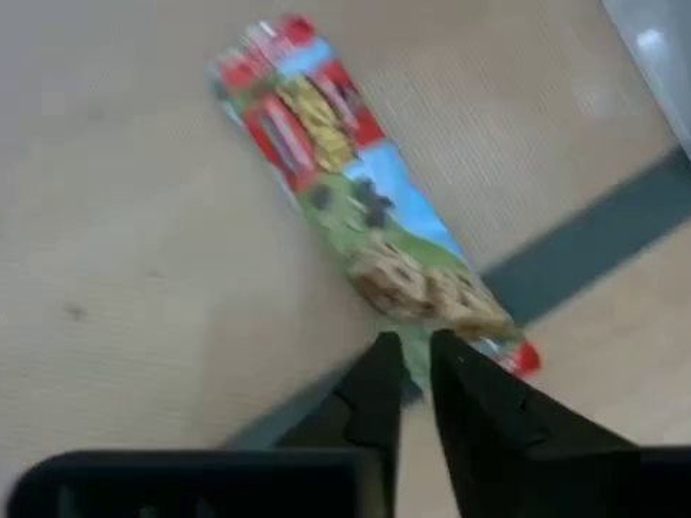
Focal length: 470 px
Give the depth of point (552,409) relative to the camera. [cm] That's 6.7 centimeters.
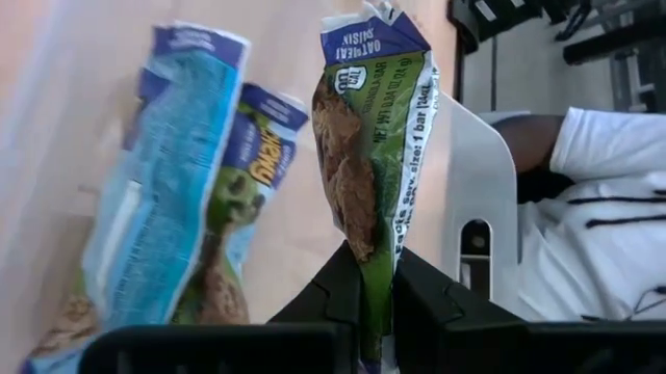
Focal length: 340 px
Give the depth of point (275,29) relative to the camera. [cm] That's 19.0 centimeters.
